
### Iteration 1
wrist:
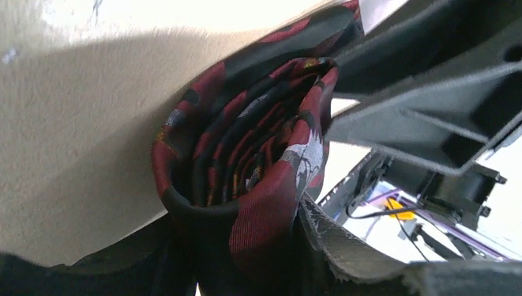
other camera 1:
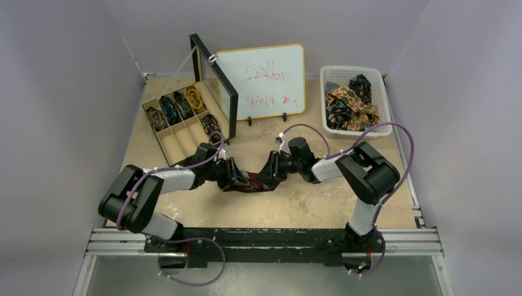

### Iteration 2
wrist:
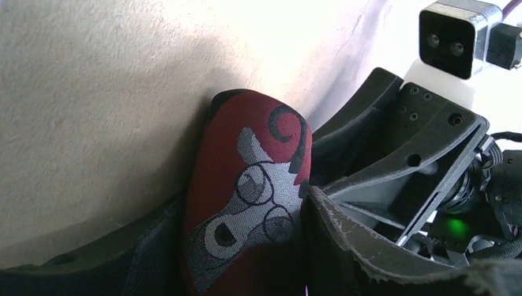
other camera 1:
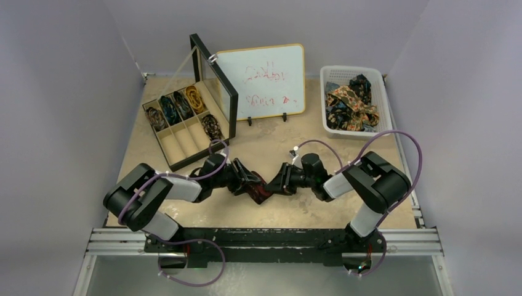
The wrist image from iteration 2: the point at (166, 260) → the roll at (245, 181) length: 3.4 centimeters
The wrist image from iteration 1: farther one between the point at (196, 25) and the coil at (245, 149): the coil at (245, 149)
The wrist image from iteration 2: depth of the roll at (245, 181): 11.2 centimeters
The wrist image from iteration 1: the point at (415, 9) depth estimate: 16.0 centimeters
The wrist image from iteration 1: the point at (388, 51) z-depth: 16.7 centimeters
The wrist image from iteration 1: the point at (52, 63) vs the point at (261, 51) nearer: the point at (52, 63)
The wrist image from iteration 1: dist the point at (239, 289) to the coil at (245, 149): 5.3 centimeters
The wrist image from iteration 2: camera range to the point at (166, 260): 10.3 centimeters
